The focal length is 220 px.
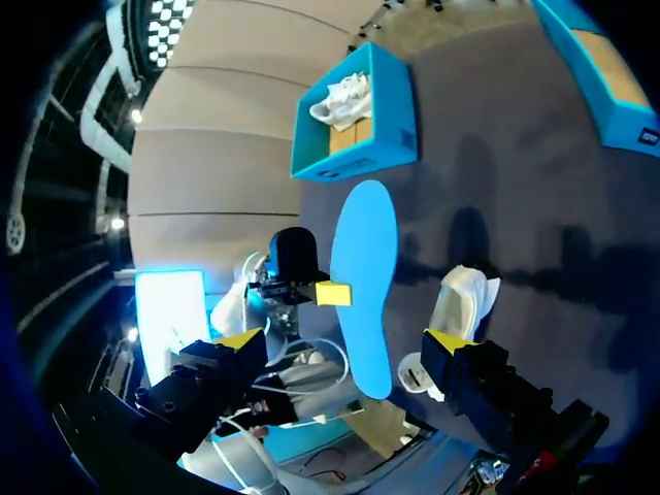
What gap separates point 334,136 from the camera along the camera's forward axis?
67.0cm

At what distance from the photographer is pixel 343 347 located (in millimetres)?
688

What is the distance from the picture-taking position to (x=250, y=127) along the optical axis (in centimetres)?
139.6

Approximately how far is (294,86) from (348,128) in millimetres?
1729

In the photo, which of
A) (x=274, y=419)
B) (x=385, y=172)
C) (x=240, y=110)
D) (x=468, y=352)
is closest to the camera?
(x=468, y=352)

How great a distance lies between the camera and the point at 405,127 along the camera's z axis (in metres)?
0.397

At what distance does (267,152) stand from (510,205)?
174.8 centimetres

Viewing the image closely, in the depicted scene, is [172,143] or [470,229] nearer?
[470,229]

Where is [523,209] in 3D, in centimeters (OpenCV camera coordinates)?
(29.8, -7.3, 26.6)

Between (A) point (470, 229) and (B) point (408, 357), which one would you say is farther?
(A) point (470, 229)

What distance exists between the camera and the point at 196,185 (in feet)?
4.415

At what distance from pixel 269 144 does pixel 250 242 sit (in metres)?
0.860

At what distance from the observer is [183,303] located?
1338 mm

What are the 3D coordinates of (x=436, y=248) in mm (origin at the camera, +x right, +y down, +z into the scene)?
(188, -12, 416)

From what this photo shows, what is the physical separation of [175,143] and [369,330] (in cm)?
181.7

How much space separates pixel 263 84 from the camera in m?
1.458

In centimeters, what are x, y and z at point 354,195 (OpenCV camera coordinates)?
(1.1, -6.5, 23.6)

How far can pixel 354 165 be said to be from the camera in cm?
50.2

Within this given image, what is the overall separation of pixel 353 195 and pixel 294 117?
1884 mm

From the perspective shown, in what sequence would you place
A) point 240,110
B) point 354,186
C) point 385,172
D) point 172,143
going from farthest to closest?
point 240,110 → point 172,143 → point 354,186 → point 385,172

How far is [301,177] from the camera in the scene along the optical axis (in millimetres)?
638

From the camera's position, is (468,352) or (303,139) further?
(303,139)

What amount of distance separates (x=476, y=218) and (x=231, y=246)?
1821mm
